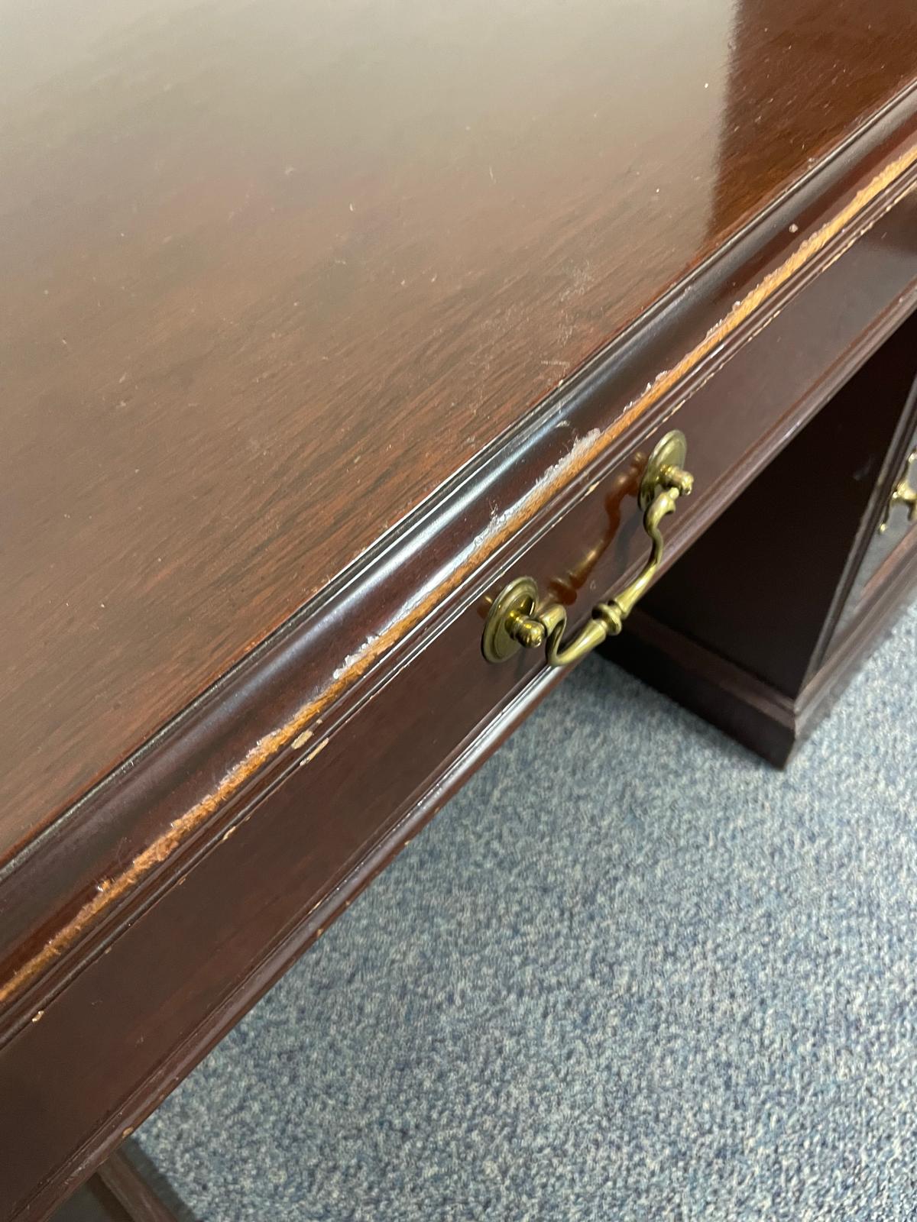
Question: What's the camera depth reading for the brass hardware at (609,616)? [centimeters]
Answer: About 54.9 centimetres.

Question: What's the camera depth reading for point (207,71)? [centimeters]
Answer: About 61.6 centimetres.

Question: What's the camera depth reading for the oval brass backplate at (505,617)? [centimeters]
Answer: About 50.3 centimetres.

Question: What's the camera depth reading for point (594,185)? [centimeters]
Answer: About 52.5 centimetres.

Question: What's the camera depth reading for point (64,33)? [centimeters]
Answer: About 65.2 centimetres.

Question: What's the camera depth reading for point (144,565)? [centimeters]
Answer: About 42.7 centimetres.

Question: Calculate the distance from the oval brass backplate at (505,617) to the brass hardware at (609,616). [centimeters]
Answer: About 6.2 centimetres.

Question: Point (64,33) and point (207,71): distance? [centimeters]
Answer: About 8.7 centimetres.

